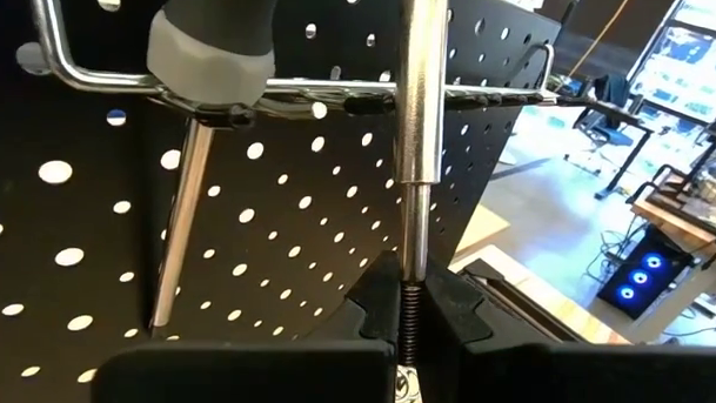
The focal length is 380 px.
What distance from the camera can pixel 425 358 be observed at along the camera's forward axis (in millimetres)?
80

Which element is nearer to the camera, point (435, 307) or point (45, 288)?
point (435, 307)

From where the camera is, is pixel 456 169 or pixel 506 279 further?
pixel 506 279

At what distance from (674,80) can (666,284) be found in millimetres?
2106

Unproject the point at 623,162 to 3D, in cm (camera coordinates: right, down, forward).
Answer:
(274.2, -40.1, 384.5)

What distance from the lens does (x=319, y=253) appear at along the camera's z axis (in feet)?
0.622

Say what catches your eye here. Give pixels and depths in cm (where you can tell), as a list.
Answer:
- grey-handled screwdriver (209, 48)
- thin metal shaft (417, 119): 8.9 cm

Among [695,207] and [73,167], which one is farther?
[695,207]

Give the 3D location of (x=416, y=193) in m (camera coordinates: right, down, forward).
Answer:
(0.015, -0.002, 0.095)

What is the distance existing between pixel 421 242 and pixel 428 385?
0.032 m

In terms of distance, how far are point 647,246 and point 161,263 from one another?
301.2cm

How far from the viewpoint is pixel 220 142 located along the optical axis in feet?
0.400

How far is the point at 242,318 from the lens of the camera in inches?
6.80

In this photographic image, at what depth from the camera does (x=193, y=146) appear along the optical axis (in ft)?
0.340

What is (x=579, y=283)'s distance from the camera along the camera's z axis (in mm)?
2690

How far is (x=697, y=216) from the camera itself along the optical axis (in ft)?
7.265

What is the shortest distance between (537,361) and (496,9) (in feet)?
0.626

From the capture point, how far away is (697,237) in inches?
79.00
